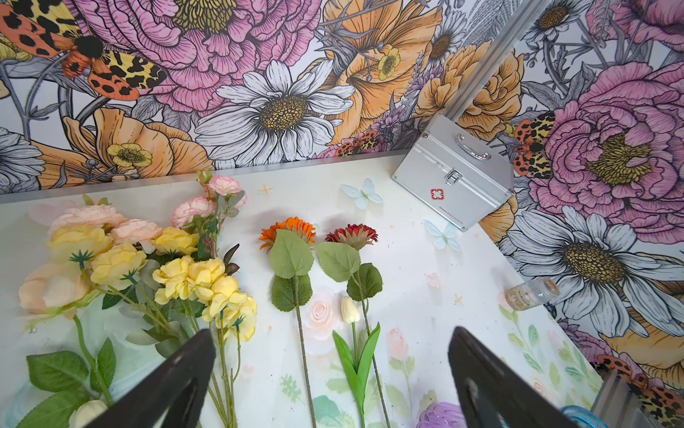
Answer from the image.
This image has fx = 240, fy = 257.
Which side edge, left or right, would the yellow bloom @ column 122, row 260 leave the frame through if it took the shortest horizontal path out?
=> Left.
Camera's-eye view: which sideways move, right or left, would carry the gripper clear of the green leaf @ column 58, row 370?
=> Right.
